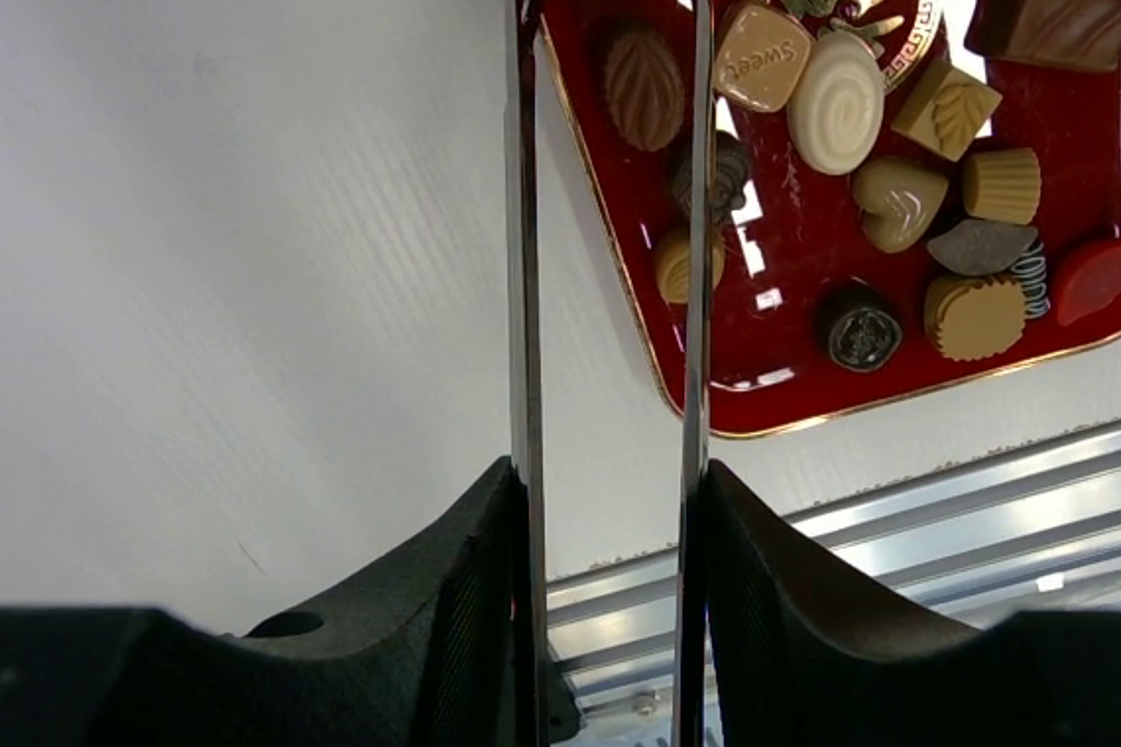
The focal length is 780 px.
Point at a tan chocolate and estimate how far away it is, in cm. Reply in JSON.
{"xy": [766, 44], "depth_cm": 21.0}
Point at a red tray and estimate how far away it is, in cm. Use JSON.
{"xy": [1110, 136], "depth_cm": 23.1}
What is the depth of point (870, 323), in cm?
24.7
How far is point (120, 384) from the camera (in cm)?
27.3
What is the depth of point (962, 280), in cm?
24.1
